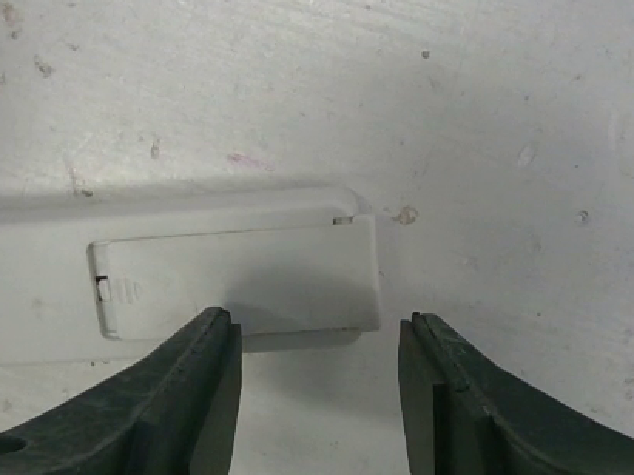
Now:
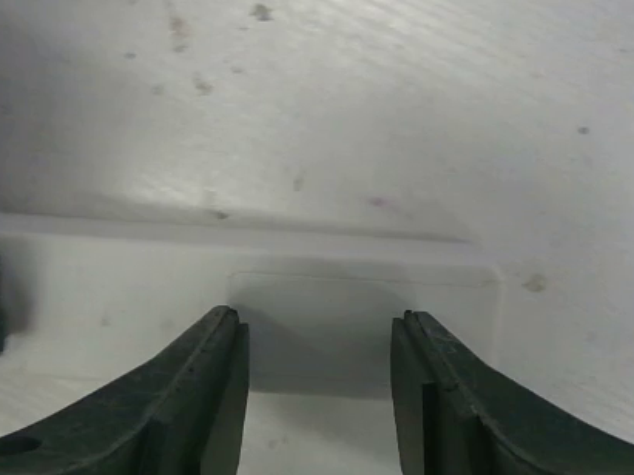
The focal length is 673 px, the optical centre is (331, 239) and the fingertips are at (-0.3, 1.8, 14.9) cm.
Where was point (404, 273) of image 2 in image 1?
[275, 222]
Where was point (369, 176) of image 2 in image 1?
[223, 133]
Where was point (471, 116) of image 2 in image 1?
[311, 57]
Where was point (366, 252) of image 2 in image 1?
[233, 207]
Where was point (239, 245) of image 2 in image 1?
[108, 219]
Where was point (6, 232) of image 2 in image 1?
out of view
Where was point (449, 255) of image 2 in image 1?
[317, 198]
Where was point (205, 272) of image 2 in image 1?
[78, 249]
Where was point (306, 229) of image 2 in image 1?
[170, 194]
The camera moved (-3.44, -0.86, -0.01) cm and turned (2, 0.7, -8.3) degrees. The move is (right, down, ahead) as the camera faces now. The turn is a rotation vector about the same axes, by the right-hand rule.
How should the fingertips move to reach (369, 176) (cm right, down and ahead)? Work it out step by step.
Same point in image 1: (223, 133)
Lens distortion: small
Without the rotation = (223, 133) rotated by (-2, -0.7, 8.3) degrees = (230, 142)
Parallax in x = 230 − 369 = -139 px
Pixels from centre = 230 − 331 = -101 px
Depth = (focal length × move right − pixels from centre × move ahead) ÷ parallax = (673 × (-3.44) − (-101) × (-0.01)) ÷ (-139) = (-2315.12 − 1.01) ÷ (-139) = -2316.13 ÷ (-139) = 16.7 cm
Right of the camera = (x − centre x) × depth ÷ focal length = (369 − 331) × 16.7 ÷ 673 = 0.9 cm
Down from the camera = (y − centre y) × depth ÷ focal length = (176 − 239) × 16.7 ÷ 673 = -1.6 cm
Offset = (right, down, depth) − fingertips = (0.9, -1.6, 16.7) − (-0.3, 1.8, 14.9) = (1.2, -3.4, 1.8) cm
Is that point where the fingertips would close? no
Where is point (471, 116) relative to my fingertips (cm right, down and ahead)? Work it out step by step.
Same point in image 1: (311, 57)
Lens distortion: small
Without the rotation = (311, 57) rotated by (-2, -0.7, 8.3) degrees = (328, 80)
Parallax in x = 328 − 471 = -143 px
Pixels from centre = 328 − 331 = -3 px
Depth = (focal length × move right − pixels from centre × move ahead) ÷ parallax = (673 × (-3.44) − (-3) × (-0.01)) ÷ (-143) = (-2315.12 − 0.03) ÷ (-143) = -2315.15 ÷ (-143) = 16.2 cm
Right of the camera = (x − centre x) × depth ÷ focal length = (471 − 331) × 16.2 ÷ 673 = 3.4 cm
Down from the camera = (y − centre y) × depth ÷ focal length = (116 − 239) × 16.2 ÷ 673 = -3.0 cm
Offset = (right, down, depth) − fingertips = (3.4, -3.0, 16.2) − (-0.3, 1.8, 14.9) = (3.7, -4.8, 1.3) cm
Is that point where the fingertips would close? no
